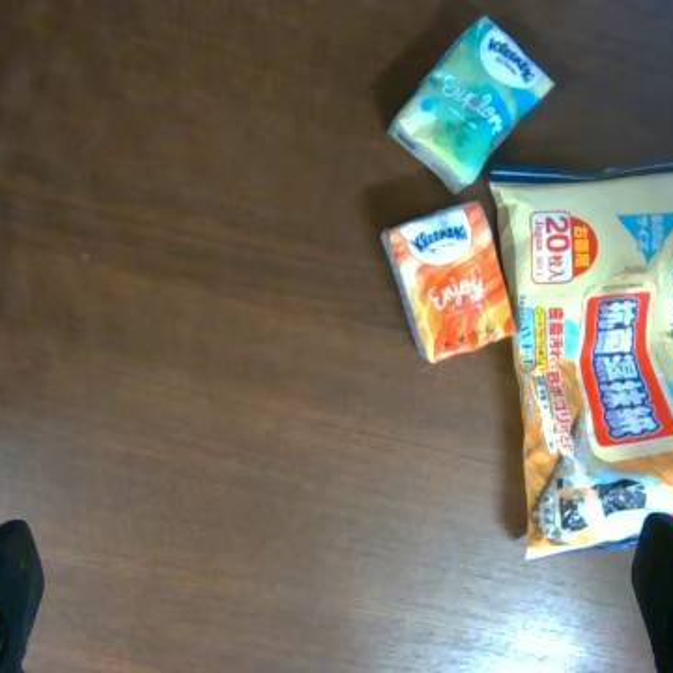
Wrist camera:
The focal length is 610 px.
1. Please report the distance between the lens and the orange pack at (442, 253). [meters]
It's about 0.311 m away.
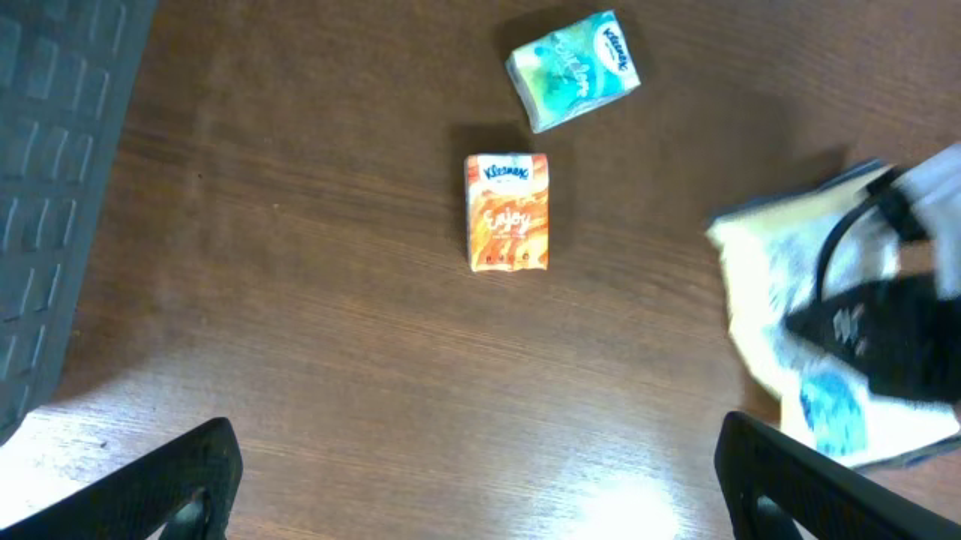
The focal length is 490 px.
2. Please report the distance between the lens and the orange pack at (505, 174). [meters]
It's about 0.308 m away.
